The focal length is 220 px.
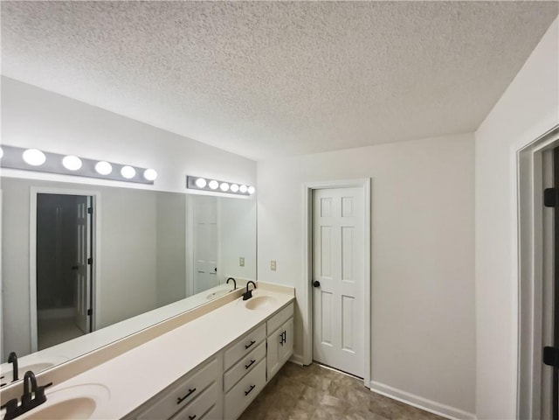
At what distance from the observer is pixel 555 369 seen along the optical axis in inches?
40.5

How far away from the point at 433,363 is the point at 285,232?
5.85 ft

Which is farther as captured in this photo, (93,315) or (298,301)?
(298,301)

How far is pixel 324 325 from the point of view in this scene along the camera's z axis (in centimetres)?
253

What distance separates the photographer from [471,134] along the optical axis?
5.87 ft

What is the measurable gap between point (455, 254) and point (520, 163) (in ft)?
3.36

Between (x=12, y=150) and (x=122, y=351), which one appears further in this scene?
(x=122, y=351)

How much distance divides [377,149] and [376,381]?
2217 mm

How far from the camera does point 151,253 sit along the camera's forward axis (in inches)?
70.6

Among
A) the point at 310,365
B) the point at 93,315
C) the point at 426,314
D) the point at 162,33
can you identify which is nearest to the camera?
the point at 162,33

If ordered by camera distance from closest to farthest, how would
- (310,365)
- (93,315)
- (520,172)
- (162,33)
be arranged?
1. (162,33)
2. (520,172)
3. (93,315)
4. (310,365)

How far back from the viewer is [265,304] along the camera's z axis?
250 cm

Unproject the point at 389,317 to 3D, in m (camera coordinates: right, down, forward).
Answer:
(1.02, 1.00, 2.09)

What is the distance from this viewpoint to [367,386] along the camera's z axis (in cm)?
216

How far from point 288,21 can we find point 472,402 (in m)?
2.84

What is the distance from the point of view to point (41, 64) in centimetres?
100

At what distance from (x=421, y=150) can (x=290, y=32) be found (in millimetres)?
1676

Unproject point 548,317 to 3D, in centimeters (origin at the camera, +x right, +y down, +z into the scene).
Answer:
(125, 50, 104)

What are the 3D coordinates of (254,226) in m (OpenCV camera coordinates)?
(-0.31, 0.20, 2.80)

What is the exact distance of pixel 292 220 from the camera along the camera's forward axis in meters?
2.59

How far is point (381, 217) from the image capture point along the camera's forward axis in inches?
84.0

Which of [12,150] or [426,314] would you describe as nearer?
[12,150]

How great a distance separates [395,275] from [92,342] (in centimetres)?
236
